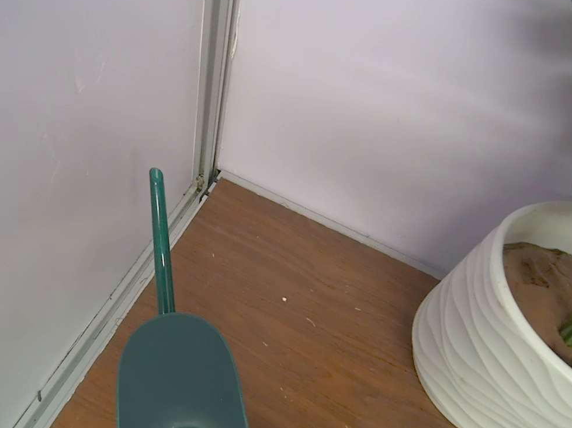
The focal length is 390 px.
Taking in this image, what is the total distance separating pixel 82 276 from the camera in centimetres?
38.4

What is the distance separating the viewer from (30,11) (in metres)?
0.220

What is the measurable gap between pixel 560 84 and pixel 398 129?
0.136 metres

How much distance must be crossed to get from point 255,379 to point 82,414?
7.78 inches

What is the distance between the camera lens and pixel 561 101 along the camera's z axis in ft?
1.467

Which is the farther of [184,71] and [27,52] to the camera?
[184,71]

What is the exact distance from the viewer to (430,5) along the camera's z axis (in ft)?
1.405

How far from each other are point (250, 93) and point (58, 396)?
42.4 centimetres

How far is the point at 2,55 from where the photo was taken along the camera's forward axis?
0.686 ft

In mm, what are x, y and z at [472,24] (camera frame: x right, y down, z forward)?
(158, -157, 428)

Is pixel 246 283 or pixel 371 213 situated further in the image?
pixel 371 213

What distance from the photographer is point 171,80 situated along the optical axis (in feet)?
1.395

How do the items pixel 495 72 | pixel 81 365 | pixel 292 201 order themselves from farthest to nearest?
pixel 292 201
pixel 495 72
pixel 81 365

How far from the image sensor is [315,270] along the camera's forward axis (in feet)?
1.882

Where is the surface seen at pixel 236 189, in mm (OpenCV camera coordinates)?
(-83, -33, 633)

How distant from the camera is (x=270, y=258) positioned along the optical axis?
56.5 cm

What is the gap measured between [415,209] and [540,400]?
0.831 ft
